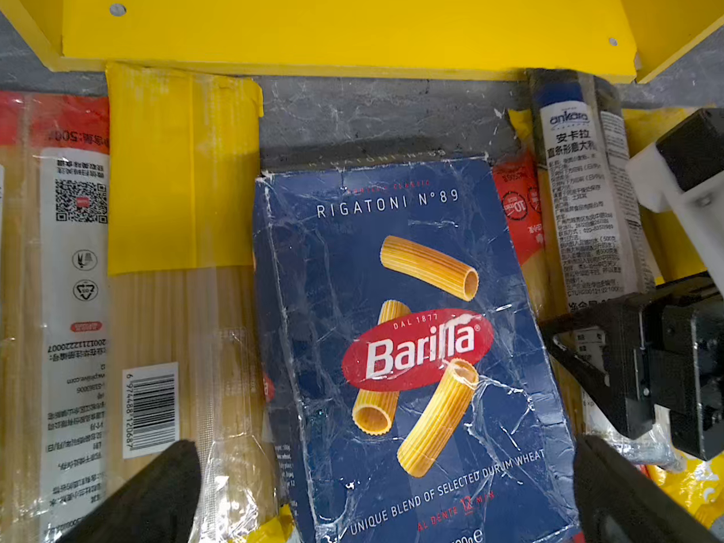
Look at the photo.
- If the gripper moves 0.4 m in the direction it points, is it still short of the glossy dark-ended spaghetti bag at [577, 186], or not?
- nope
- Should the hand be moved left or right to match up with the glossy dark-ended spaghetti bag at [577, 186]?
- Should be right.
